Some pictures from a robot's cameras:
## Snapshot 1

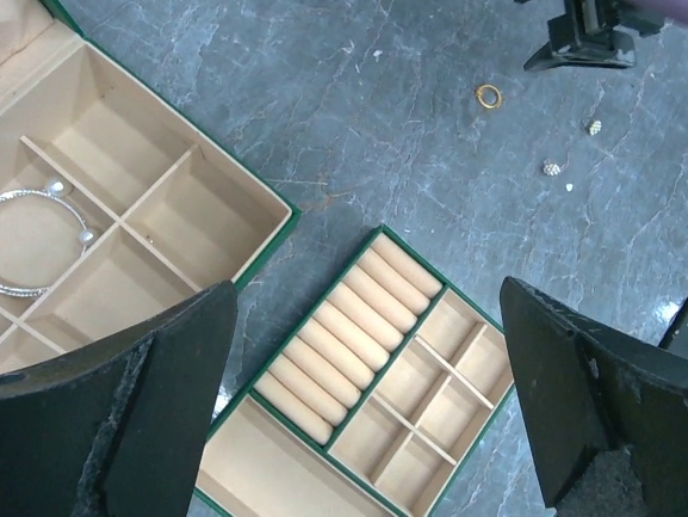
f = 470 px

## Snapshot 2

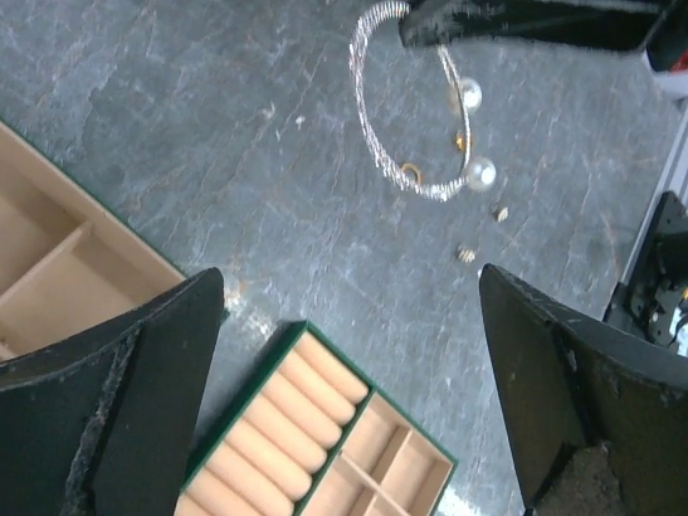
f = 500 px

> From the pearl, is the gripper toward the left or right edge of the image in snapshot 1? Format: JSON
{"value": "right"}
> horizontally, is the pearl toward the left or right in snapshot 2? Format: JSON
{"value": "right"}
